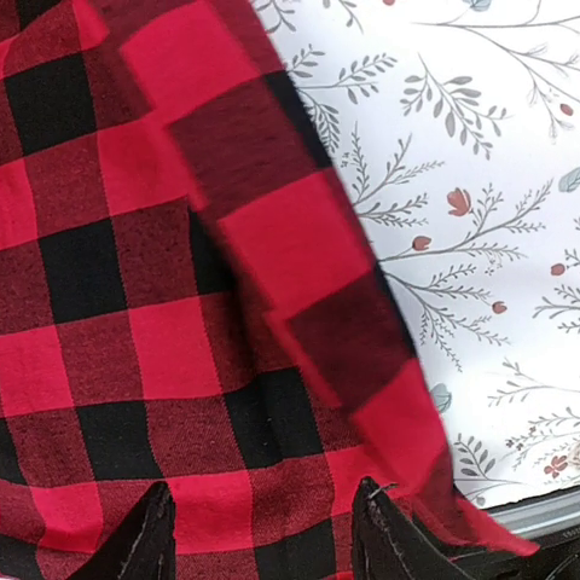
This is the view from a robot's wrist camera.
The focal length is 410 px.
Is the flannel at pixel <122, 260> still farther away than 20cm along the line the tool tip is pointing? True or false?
false

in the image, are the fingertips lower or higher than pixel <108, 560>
higher

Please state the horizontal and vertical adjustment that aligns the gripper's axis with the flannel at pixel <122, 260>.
left 5.8cm, up 2.6cm

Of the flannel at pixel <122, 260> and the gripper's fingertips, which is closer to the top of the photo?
the flannel at pixel <122, 260>

